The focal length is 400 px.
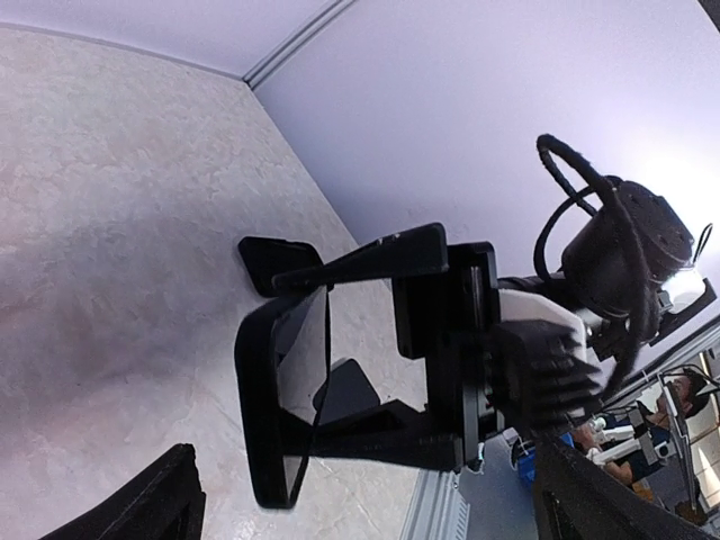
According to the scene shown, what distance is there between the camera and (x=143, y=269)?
0.301 metres

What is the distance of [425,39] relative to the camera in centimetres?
68.7

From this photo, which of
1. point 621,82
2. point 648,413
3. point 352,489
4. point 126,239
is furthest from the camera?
point 648,413

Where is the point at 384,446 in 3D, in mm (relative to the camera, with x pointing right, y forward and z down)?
(11, 174, 82)

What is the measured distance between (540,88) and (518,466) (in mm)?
801

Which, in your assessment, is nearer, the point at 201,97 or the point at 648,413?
the point at 201,97

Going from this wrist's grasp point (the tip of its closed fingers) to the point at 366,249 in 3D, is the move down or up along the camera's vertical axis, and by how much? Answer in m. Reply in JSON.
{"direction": "up", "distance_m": 0.060}

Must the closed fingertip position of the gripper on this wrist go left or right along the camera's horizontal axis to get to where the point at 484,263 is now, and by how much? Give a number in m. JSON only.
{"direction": "right", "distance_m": 0.057}

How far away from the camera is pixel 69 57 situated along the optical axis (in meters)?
0.324

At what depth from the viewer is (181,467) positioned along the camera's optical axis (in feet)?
0.275

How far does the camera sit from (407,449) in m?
0.173

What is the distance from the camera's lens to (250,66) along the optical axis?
749mm

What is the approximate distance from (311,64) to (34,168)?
0.657 m

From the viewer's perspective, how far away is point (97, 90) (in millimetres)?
347

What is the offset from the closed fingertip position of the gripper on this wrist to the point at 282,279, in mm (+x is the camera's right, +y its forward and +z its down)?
(-36, 81, -47)

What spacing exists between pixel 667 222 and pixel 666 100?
66.0 cm

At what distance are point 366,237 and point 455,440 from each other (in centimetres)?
66.1

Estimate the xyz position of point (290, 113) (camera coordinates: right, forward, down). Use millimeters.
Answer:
(-152, 806, -341)

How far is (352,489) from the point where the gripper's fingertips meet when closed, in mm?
315

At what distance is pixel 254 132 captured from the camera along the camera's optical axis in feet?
2.088

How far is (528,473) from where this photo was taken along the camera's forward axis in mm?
758

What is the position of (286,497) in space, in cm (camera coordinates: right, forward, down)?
(-2.6, 11.9, 7.8)

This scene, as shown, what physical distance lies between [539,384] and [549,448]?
0.022m

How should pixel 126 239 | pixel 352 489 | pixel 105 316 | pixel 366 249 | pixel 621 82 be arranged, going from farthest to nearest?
1. pixel 621 82
2. pixel 352 489
3. pixel 126 239
4. pixel 105 316
5. pixel 366 249

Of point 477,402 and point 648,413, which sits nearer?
point 477,402

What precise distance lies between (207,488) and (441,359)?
0.190 m

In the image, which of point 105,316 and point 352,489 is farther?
point 352,489
